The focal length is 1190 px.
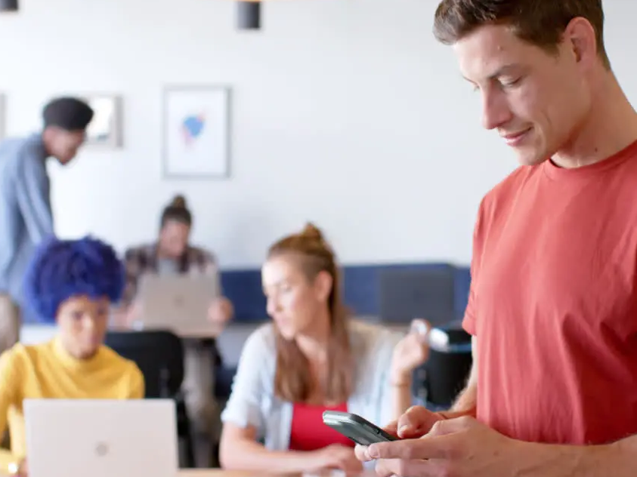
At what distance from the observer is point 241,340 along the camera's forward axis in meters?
7.60

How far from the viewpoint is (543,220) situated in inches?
65.1

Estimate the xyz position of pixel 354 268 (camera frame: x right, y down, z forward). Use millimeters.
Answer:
(232, 195, 7749)

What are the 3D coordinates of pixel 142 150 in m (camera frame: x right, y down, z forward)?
(-1.15, -0.58, 7.83)

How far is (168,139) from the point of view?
7.81 metres

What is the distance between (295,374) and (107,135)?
14.9 ft

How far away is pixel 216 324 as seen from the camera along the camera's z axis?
6831mm

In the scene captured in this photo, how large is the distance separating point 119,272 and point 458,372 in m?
1.68

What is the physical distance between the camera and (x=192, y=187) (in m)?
7.81

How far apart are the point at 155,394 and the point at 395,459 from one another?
4322mm

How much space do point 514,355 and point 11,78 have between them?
22.0ft

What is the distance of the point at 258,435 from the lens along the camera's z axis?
13.0 feet

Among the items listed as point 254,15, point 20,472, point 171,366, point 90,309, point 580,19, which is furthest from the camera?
point 254,15

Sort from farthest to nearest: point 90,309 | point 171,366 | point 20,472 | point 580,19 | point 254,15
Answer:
point 254,15
point 171,366
point 90,309
point 20,472
point 580,19

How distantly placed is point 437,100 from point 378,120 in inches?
15.9

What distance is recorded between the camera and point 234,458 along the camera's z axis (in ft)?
11.3

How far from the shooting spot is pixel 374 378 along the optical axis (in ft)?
12.0

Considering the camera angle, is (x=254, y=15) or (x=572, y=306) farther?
(x=254, y=15)

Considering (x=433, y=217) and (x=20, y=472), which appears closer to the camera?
(x=20, y=472)

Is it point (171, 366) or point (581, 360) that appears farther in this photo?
point (171, 366)

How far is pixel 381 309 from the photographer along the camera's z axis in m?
7.23

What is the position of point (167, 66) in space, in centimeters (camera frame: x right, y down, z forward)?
(-98, -112, 779)

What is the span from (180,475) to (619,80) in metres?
4.76
